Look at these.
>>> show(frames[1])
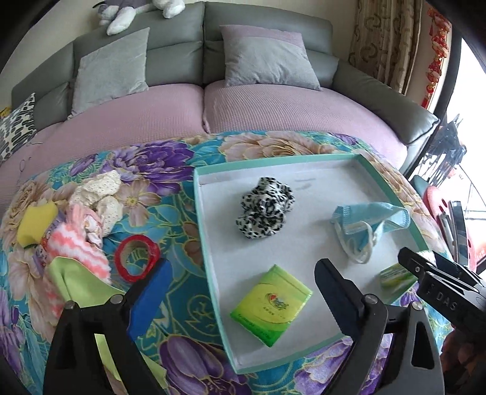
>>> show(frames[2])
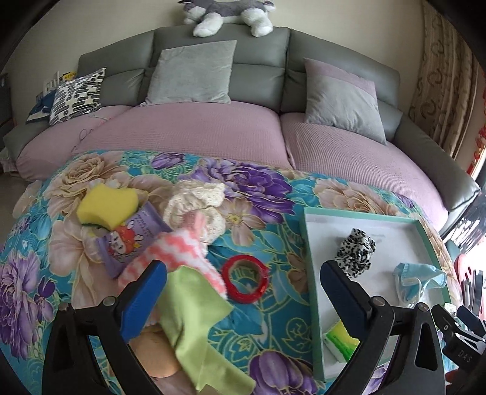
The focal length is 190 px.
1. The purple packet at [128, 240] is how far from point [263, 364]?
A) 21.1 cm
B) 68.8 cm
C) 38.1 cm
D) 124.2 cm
A
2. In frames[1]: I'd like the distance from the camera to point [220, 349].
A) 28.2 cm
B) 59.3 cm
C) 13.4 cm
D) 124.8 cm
C
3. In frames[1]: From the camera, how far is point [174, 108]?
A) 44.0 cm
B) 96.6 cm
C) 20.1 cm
A
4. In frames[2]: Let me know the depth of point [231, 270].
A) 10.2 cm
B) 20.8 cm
B
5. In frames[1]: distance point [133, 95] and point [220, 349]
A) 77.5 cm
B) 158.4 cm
A
